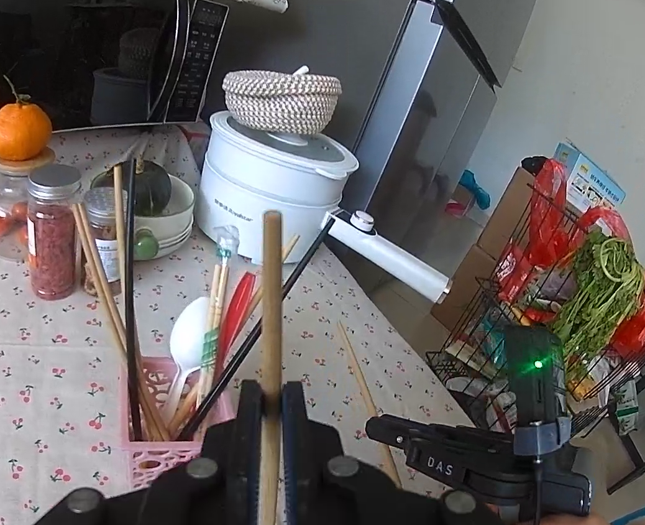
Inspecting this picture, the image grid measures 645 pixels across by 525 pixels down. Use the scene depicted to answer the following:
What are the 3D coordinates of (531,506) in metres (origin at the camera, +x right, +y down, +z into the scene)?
(0.120, 0.126, 0.153)

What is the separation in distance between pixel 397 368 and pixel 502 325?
8.52 inches

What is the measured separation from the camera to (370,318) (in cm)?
57.3

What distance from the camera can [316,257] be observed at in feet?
2.162

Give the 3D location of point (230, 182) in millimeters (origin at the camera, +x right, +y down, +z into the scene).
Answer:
(-123, -111, 507)

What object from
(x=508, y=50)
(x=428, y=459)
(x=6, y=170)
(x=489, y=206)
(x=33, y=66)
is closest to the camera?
(x=428, y=459)

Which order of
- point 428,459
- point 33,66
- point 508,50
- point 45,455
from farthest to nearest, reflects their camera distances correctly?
point 508,50 → point 33,66 → point 45,455 → point 428,459

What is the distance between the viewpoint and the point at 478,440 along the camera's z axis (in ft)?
0.817

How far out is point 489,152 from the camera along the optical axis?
261.8 centimetres

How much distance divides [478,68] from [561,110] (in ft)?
6.803

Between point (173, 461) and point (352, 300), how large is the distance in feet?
1.358

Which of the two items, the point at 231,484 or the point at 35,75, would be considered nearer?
the point at 231,484

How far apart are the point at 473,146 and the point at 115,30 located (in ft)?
3.961

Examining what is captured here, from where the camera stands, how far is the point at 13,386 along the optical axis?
0.251m

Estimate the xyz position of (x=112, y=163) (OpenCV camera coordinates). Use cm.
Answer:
(-37.2, -18.7, 60.2)

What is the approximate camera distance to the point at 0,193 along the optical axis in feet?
1.093

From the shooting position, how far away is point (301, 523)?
0.063m

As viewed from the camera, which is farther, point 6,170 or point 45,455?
point 6,170

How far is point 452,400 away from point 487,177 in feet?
8.413

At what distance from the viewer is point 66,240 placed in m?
0.332

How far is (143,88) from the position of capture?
535 millimetres

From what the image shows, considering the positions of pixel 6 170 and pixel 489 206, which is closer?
pixel 6 170
